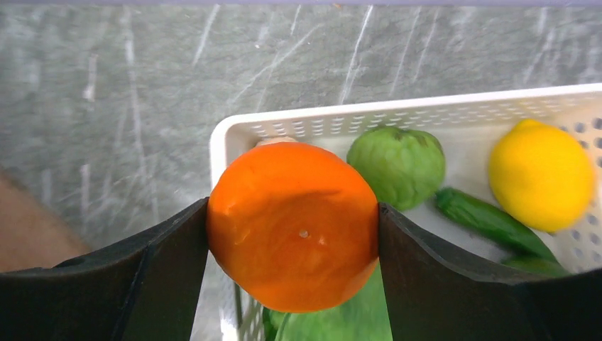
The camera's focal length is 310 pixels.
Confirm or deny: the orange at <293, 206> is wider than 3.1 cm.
yes
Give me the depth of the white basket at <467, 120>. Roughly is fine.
26 cm
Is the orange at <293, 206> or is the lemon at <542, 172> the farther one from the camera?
the lemon
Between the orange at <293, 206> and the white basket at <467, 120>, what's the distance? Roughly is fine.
20 cm
